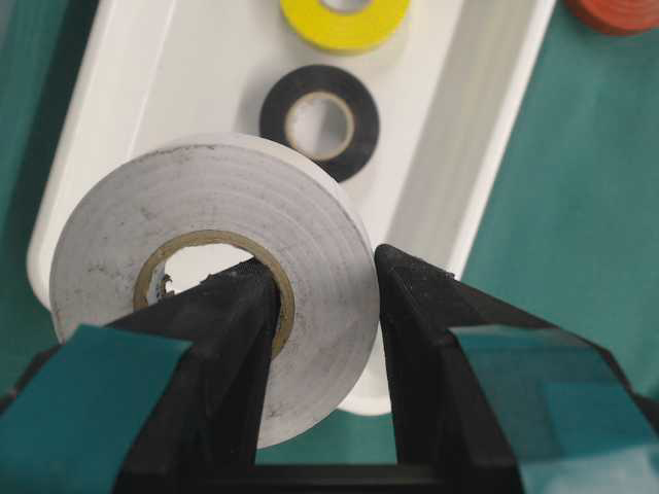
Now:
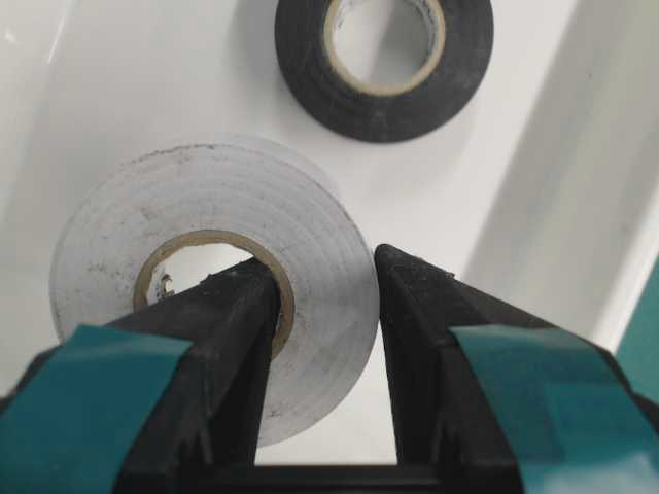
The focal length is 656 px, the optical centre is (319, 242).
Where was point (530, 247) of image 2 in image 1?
[416, 241]
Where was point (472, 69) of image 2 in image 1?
[369, 143]
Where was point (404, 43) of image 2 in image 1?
[333, 129]
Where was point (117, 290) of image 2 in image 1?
moved
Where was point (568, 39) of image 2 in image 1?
[429, 119]
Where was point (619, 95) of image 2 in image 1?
[456, 151]
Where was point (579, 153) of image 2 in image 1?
[438, 185]
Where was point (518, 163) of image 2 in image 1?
[405, 192]
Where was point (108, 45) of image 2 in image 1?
[163, 139]
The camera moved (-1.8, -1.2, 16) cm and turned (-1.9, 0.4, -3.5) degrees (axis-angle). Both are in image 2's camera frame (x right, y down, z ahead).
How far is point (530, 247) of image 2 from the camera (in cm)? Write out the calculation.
Match in image 1: (416, 241)
Lens distortion: small
Corrected for the turn = (416, 241) rotated by (1.9, -0.4, 3.5) degrees = (412, 225)
Parallax in x = 412 - 530 = -118 px
Pixels from centre = 412 - 319 = 93 px
Depth = (focal length · move right - pixels from centre · move ahead) / parallax = (656 · (-1.8) - 93 · 16) / (-118) = (-1180.8 - 1488) / (-118) = -2668.8 / (-118) = 22.6 cm
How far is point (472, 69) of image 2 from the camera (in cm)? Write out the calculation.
Match in image 1: (369, 143)
Lens distortion: small
Corrected for the turn = (369, 143) rotated by (1.9, -0.4, 3.5) degrees = (371, 124)
Parallax in x = 371 - 472 = -101 px
Pixels from centre = 371 - 319 = 52 px
Depth = (focal length · move right - pixels from centre · move ahead) / parallax = (656 · (-1.8) - 52 · 16) / (-101) = (-1180.8 - 832) / (-101) = -2012.8 / (-101) = 19.9 cm
